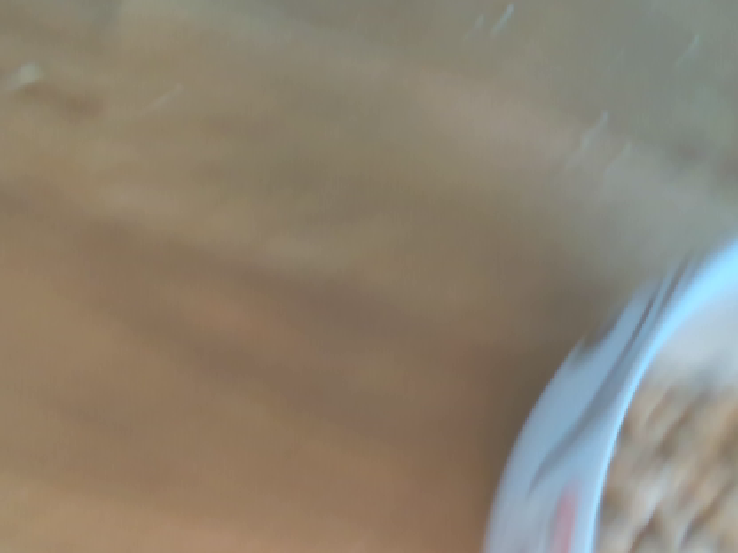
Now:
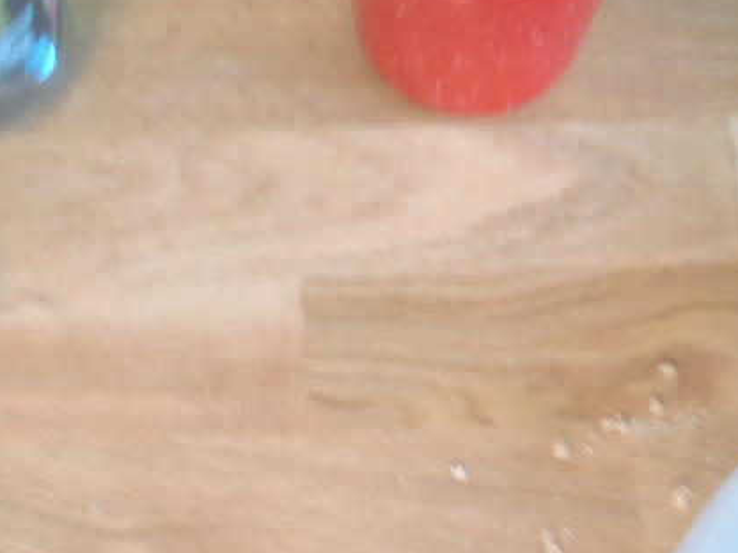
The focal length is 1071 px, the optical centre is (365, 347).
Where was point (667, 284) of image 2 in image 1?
out of view
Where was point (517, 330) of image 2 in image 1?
out of view
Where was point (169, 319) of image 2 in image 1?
out of view
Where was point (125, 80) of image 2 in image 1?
out of view
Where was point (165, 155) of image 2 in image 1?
out of view
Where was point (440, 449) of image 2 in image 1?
out of view
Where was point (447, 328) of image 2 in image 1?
out of view
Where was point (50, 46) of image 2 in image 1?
out of view
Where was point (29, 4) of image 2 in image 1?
out of view
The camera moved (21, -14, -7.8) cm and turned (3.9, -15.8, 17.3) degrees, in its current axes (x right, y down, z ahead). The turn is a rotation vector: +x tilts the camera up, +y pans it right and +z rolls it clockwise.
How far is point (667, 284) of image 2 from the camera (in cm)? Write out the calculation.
In image 1: out of view, so can't triangulate
Estimated depth: about 34.8 cm
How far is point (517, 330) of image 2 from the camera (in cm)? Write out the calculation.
In image 1: out of view, so can't triangulate
Estimated depth: about 34.2 cm
